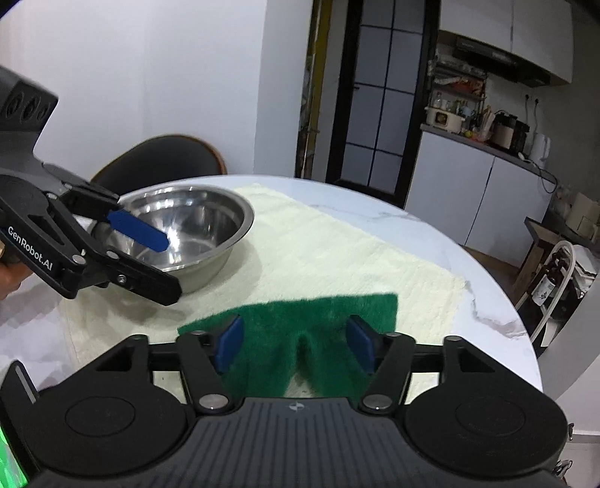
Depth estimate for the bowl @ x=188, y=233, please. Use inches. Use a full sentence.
From the lens, the bowl @ x=188, y=233 is about 10.4 inches away.
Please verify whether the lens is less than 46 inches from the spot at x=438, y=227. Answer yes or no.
no
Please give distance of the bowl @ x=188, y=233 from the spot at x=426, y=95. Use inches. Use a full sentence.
Taking depth into account, the bowl @ x=188, y=233 and the spot at x=426, y=95 are 81.1 inches apart.
